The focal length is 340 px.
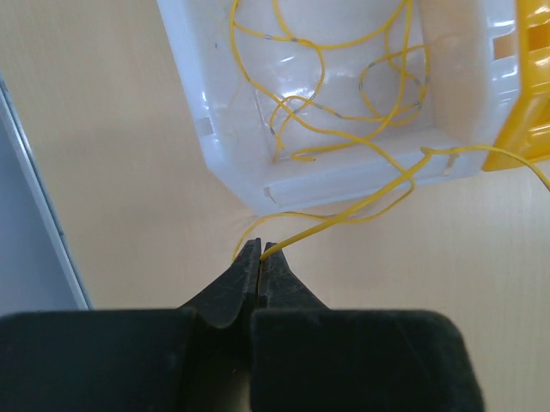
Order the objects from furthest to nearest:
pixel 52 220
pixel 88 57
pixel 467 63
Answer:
pixel 52 220 → pixel 88 57 → pixel 467 63

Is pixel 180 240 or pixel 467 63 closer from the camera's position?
pixel 467 63

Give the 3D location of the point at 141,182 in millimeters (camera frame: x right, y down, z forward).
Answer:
(-95, -20, 233)

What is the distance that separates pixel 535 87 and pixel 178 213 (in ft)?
0.67

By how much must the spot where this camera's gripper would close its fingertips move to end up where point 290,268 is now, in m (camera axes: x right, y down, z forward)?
(0.015, 0.024, 0.084)

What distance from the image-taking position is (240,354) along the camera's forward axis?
2.43 inches

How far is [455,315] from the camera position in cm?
22.3

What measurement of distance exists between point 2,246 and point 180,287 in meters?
0.14

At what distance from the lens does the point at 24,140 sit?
9.49 inches

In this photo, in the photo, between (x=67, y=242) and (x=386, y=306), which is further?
(x=67, y=242)

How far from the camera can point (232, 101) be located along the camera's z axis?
0.16 meters

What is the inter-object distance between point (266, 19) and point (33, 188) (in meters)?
0.21

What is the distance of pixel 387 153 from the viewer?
16.8 centimetres

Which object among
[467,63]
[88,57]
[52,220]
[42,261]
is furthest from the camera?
[42,261]

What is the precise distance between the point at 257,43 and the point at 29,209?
0.24 meters

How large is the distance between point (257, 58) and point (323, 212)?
10.0 centimetres

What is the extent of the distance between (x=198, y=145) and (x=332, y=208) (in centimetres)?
9.5

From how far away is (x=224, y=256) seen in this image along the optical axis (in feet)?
0.79

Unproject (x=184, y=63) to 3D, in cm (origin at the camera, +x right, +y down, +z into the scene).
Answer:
(-3.4, -5.4, 12.2)

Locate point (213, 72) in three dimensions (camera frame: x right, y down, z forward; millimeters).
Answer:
(-26, -56, 135)

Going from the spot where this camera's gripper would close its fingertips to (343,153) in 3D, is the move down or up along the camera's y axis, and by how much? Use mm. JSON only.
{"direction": "up", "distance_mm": 48}

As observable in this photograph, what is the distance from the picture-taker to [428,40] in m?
0.17

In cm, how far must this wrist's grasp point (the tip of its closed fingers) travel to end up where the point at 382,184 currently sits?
6.7

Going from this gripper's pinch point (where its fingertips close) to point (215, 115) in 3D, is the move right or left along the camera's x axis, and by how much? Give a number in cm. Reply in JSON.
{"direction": "left", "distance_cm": 1.9}

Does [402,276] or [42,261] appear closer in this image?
[402,276]

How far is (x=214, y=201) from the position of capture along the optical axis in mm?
227

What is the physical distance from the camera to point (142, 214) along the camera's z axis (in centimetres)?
24.1
